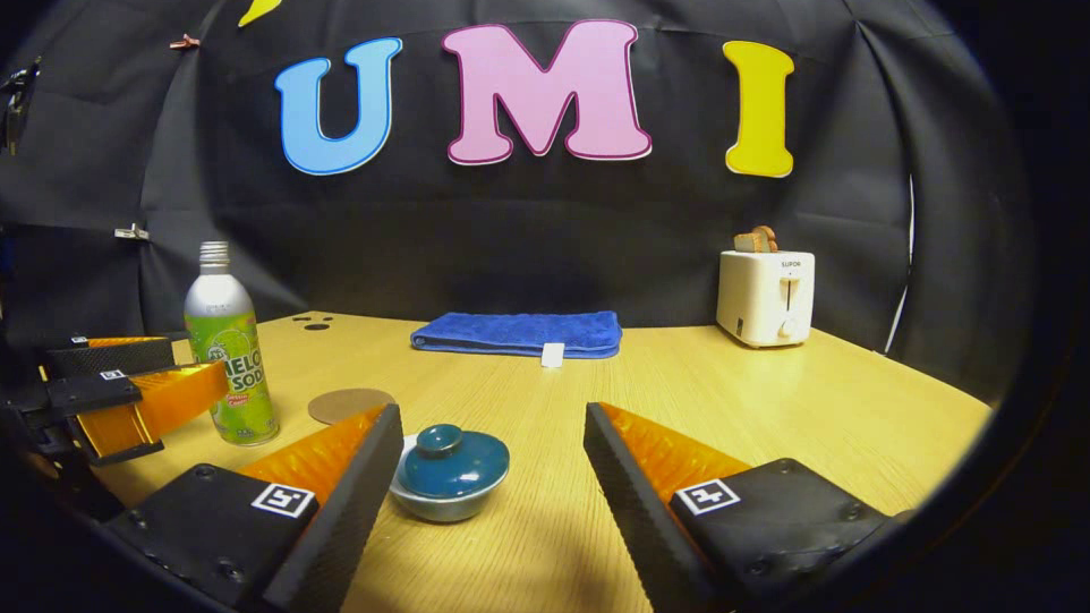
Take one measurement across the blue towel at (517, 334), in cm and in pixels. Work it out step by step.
Physical size ≈ 36.9 cm
Endpoints: (411, 334), (621, 334)
Size in the image = 621 - 411 = 210 px
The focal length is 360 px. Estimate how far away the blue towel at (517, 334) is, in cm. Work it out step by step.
Depth = focal length · physical size / size in the image = 360 · 36.9 / 210 = 63.3 cm
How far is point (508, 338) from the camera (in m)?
0.608
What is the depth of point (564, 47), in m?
0.585
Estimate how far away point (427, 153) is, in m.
0.722
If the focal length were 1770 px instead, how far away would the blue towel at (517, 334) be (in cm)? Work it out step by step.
Depth = focal length · physical size / size in the image = 1770 · 36.9 / 210 = 311.0 cm
